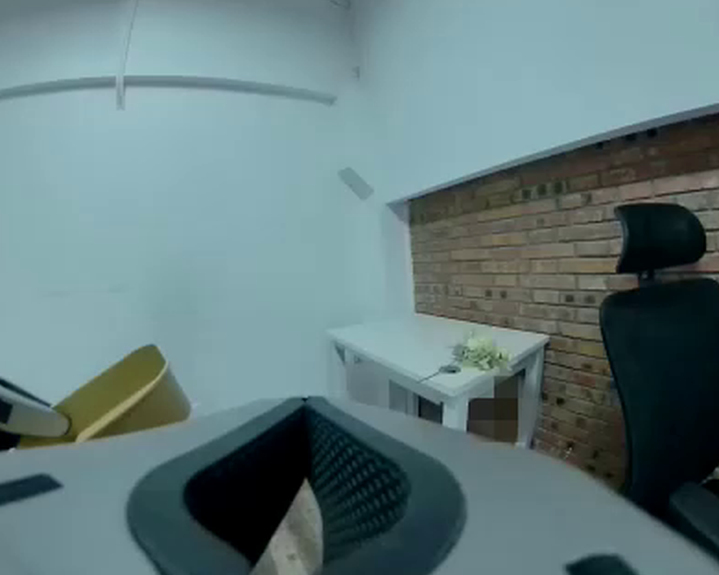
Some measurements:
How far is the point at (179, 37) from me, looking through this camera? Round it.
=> Somewhere near 98 cm.
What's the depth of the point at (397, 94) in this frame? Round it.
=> I'd say 135 cm.
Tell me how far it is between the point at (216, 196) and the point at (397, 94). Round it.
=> Best guess: 112 cm.
